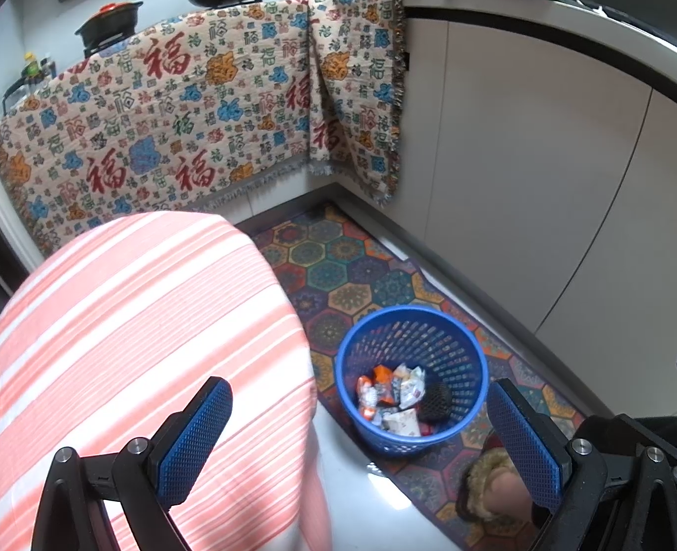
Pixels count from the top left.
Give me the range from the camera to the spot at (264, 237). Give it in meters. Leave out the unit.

1.062

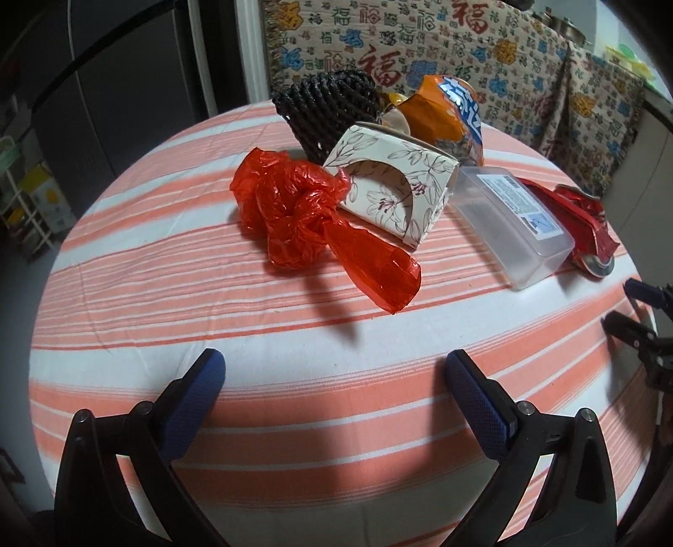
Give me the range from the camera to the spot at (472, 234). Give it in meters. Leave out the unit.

0.161

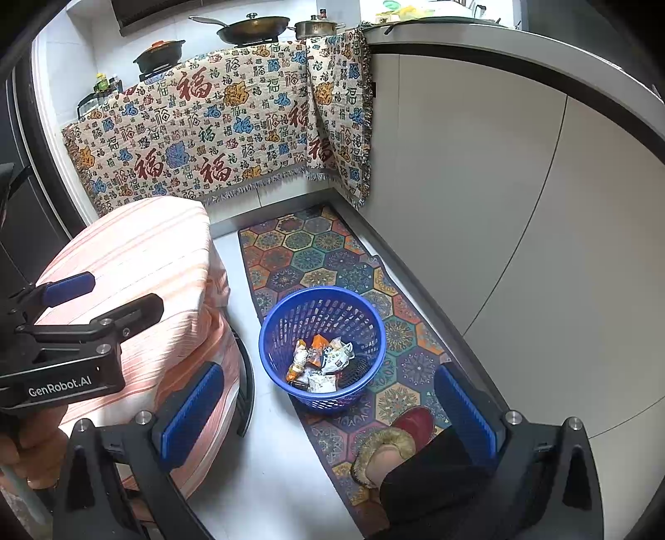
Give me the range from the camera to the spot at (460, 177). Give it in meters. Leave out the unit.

0.424

